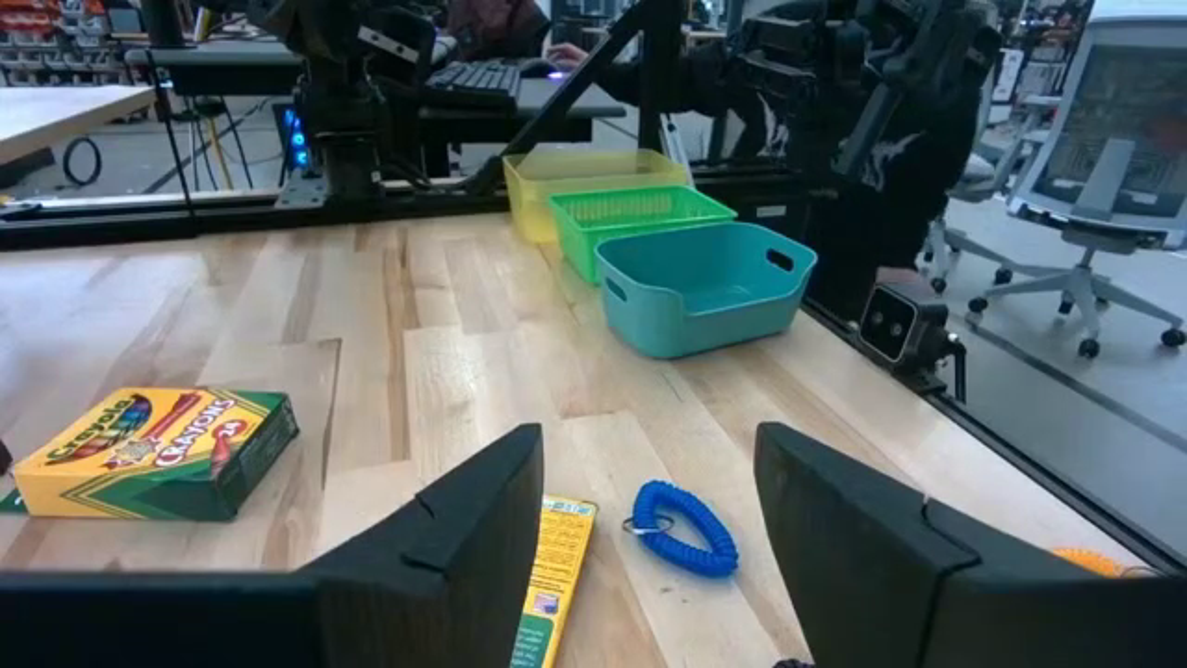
Which object, the larger yellow-and-green crayon box at <167, 453> or the teal tray at <701, 284>, has the smaller real-world dimensions?
The larger yellow-and-green crayon box.

So if the teal tray at <701, 284> were to go to where the larger yellow-and-green crayon box at <167, 453> is, what's that move in the camera's left/right, up/down and forward/back?
11.6 in to the left, 4.0 in down and 8.5 in back.

